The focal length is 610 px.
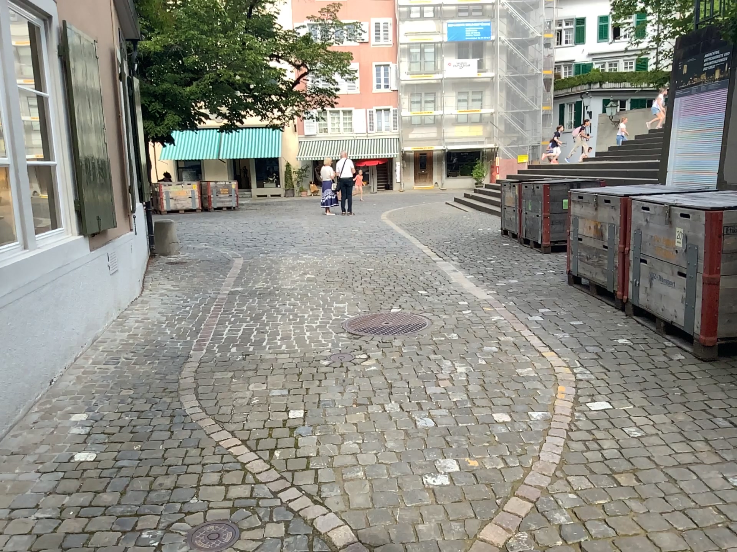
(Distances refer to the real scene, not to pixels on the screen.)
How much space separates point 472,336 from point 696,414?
1725mm

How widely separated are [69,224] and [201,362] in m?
1.40

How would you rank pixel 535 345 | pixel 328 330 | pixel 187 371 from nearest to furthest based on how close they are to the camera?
pixel 187 371, pixel 535 345, pixel 328 330

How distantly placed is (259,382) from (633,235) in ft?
9.94

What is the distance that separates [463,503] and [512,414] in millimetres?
908

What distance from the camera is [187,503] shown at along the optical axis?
8.15ft

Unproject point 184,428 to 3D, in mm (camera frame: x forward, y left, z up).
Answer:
(3164, 922, -788)

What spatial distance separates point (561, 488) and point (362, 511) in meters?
0.82

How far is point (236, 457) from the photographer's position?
113 inches

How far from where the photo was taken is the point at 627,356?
4.00 metres

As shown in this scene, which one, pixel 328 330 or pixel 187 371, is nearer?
pixel 187 371

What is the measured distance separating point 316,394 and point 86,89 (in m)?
2.97

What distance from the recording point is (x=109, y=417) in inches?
129

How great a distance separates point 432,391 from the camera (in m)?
3.57

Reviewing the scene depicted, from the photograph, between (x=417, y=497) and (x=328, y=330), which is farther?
(x=328, y=330)

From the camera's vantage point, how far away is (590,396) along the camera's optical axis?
3.39 m

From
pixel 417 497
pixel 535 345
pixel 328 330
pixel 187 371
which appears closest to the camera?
pixel 417 497

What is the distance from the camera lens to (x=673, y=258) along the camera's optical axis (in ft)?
13.3

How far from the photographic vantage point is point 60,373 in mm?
3799

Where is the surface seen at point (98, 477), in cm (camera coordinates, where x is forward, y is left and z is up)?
(267, 116, -88)

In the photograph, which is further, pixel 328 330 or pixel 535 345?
pixel 328 330

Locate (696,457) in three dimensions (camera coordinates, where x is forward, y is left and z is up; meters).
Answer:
(2.69, -1.47, -0.80)

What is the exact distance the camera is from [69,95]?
4.31 metres
